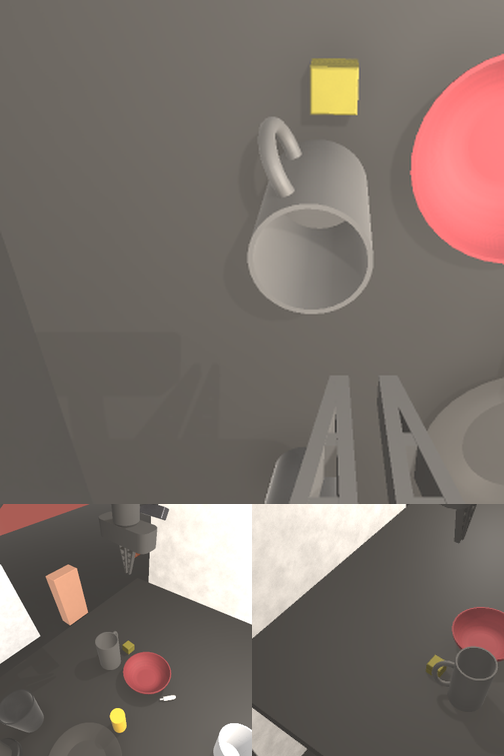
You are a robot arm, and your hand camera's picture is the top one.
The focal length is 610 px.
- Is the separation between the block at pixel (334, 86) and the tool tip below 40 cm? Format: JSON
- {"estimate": true}
